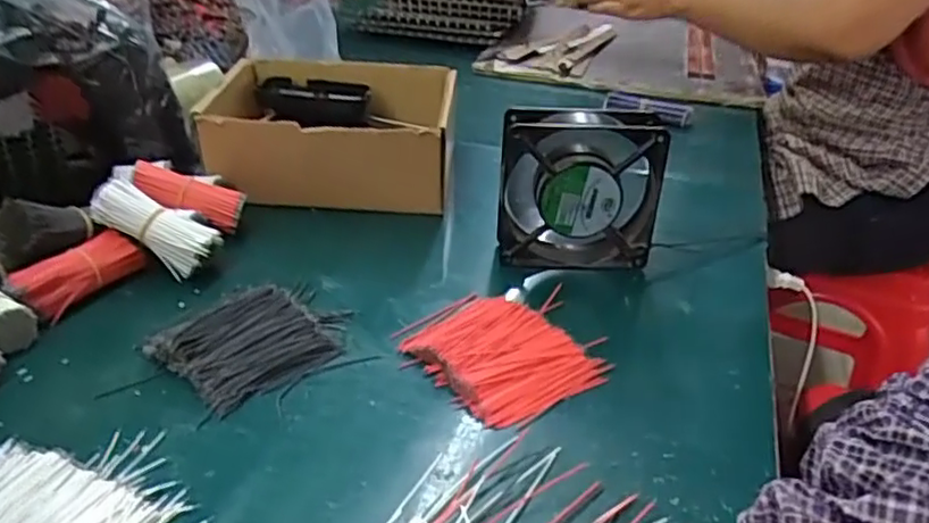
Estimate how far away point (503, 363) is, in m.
0.462
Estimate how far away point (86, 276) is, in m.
0.498
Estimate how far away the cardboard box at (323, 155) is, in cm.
68.1
